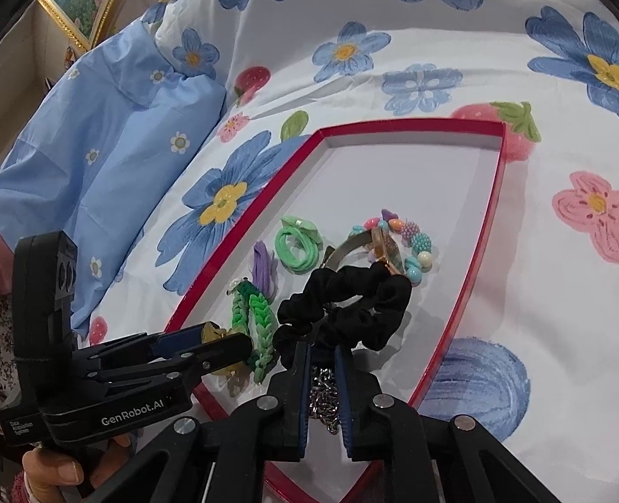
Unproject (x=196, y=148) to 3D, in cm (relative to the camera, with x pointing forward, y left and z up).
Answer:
(53.9, 25.1, 23.7)

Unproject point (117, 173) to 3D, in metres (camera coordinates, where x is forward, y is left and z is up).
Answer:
(0.464, 0.416, 0.183)

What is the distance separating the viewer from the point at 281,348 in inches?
6.15

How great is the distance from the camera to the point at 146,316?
10.88 inches

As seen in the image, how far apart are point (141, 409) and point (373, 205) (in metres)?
0.210

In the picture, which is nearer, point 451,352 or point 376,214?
point 451,352

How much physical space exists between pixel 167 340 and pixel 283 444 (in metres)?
0.155

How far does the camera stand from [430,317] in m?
0.136

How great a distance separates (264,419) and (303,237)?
0.162 meters

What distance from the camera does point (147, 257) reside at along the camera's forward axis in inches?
15.96

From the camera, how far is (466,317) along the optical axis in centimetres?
12.4

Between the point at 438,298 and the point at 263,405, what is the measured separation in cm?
11.4

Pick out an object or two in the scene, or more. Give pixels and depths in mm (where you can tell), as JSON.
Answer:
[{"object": "silver chain", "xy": [322, 395]}, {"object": "red-rimmed shallow box", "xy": [478, 259], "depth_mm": 122}, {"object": "blue pillow", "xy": [105, 163], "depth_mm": 504}, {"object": "colourful bead bracelet", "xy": [413, 242]}, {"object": "black scrunchie", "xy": [346, 308], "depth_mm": 130}]

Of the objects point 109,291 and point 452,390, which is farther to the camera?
point 109,291

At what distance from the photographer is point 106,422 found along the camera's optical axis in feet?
0.248

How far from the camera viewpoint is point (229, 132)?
0.495 meters

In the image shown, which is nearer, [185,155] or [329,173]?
[329,173]

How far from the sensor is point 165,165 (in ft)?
1.643
